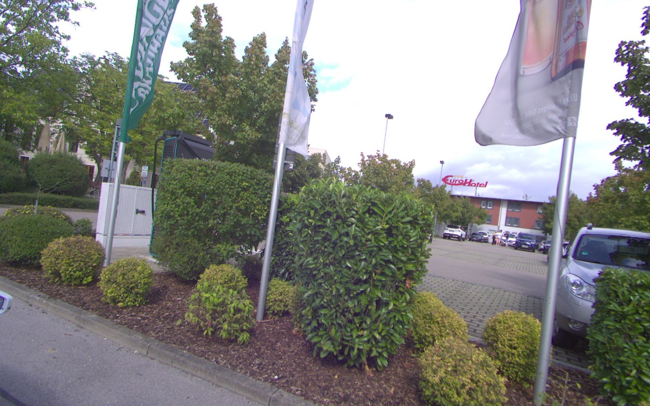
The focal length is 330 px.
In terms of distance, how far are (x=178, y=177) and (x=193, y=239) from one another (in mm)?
817

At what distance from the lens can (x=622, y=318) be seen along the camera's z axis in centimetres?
283

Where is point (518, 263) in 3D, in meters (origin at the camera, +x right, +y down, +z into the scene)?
(9.72, 2.52, 16.93)

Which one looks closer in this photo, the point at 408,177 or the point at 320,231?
the point at 320,231

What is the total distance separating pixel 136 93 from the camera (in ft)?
18.9

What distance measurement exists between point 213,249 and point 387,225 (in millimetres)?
3094

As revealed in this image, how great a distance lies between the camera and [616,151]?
6526 millimetres

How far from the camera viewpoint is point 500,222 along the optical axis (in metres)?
66.3

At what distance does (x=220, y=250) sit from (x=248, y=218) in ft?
2.36

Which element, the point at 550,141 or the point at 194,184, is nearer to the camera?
the point at 550,141

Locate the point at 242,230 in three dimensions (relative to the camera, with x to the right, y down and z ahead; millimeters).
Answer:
(-1141, 237, 4553)

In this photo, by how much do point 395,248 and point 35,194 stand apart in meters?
15.9

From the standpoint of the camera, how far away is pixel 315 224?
2604 mm

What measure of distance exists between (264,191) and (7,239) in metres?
3.49

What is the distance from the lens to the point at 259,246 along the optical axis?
4.99 meters

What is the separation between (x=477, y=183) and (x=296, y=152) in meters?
72.2

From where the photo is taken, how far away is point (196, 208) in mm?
4375

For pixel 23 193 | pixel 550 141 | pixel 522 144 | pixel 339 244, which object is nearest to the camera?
pixel 339 244

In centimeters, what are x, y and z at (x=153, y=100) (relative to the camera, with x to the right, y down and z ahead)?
(-332, -206, 640)

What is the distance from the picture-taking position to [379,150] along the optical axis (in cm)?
2100

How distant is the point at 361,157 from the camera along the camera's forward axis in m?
22.0

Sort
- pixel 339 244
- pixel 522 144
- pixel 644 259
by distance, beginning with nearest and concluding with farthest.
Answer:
pixel 339 244, pixel 522 144, pixel 644 259

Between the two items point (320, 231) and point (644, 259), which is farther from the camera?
point (644, 259)
